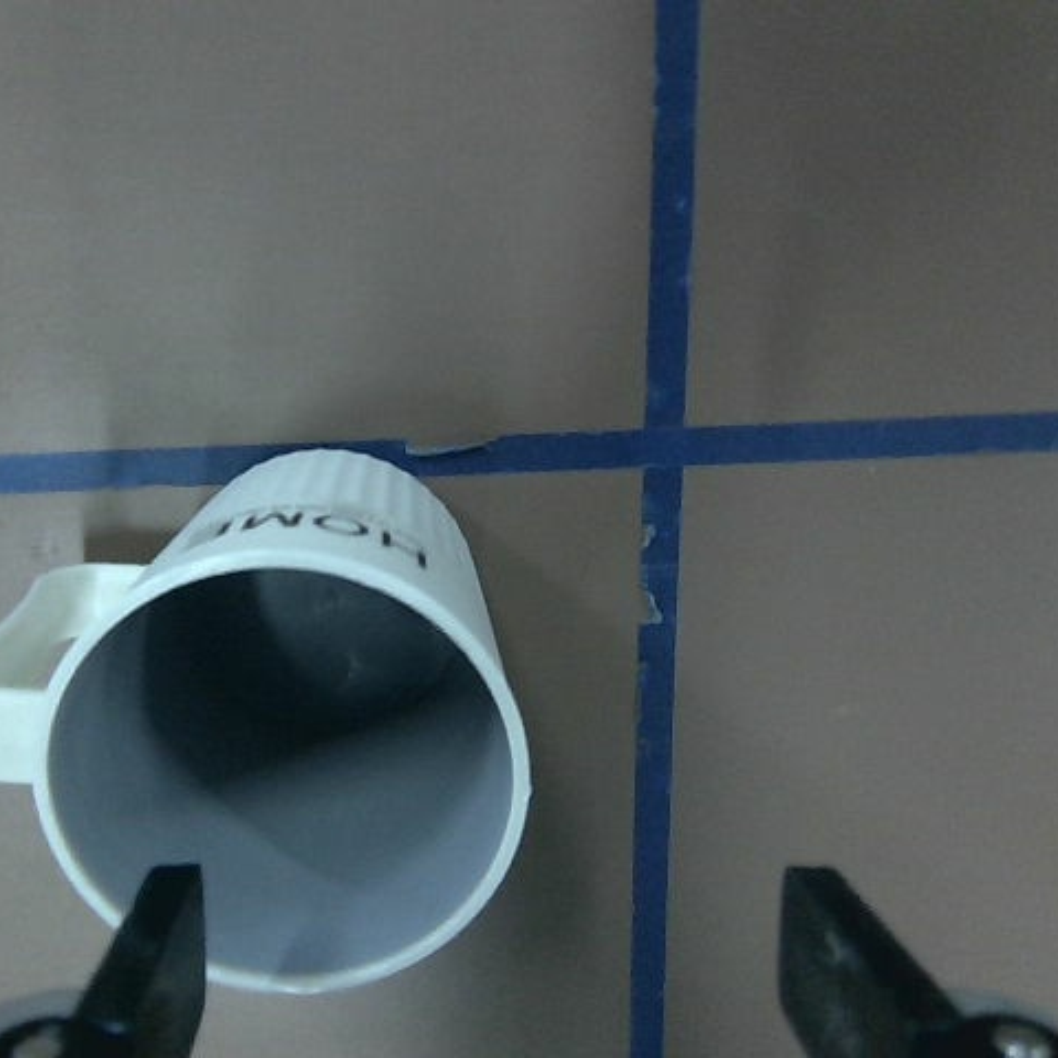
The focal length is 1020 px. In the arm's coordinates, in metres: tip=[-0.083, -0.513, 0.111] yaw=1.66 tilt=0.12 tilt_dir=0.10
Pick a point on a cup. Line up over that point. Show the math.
Cup: at (272, 706)
Spot straight below the gripper: (479, 845)
Error right in the picture ~ -0.048 m
Error up in the picture ~ -0.012 m (measured parallel to the ground, though from here the point appears above the landing spot)
Picture right, in the arm's axes = (cos(yaw), sin(yaw)) = (cos(1.66), sin(1.66)) = (-0.089, 0.996)
Picture up, in the arm's axes = (-sin(yaw), cos(yaw)) = (-0.996, -0.089)
Move = error right * picture right + error up * picture up = -0.048 * (-0.089, 0.996) + (-0.012) * (-0.996, -0.089) = (0.016, -0.047) m
Goal = tip + move = (-0.083, -0.513) + (0.016, -0.047) = (-0.067, -0.560) m
Distance to move = sqrt(0.016**2 + (-0.047)**2) = 0.050 m
Lined up before moving (within 0.02 m)? 0.050 >= 0.02, so no
